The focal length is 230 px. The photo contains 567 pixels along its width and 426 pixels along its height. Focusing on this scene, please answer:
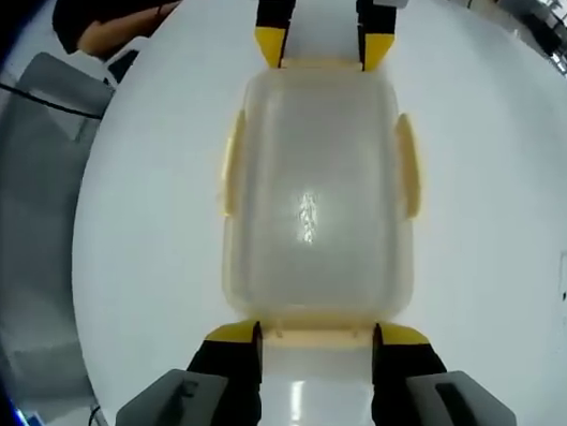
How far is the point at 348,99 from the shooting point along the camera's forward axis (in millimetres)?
145

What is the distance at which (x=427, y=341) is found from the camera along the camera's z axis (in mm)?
68

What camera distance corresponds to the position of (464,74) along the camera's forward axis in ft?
0.491

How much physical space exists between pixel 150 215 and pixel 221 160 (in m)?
0.074

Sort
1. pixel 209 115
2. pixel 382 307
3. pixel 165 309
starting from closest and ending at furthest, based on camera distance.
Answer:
pixel 382 307, pixel 165 309, pixel 209 115

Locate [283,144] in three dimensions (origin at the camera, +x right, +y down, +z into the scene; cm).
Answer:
(-0.1, -4.5, 14.4)

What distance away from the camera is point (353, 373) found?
4.76 inches

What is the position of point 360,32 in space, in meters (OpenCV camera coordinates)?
(0.047, -0.125, 0.112)

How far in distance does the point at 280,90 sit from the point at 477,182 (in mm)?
171

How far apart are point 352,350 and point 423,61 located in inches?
10.40

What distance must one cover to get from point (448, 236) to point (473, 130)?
0.105 meters

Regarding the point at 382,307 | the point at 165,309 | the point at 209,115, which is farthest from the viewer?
the point at 209,115

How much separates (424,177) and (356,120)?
0.064 metres

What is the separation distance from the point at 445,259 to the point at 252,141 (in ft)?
0.509

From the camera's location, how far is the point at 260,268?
12.9 cm

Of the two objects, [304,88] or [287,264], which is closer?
[287,264]

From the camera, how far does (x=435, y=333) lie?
117mm

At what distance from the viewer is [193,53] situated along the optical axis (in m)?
0.195

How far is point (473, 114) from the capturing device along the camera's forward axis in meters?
0.141

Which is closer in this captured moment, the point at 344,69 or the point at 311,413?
the point at 311,413

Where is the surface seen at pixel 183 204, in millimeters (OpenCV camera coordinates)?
(-75, -7, 159)

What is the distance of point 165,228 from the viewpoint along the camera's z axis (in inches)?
6.23

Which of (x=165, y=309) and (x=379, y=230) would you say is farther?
(x=165, y=309)
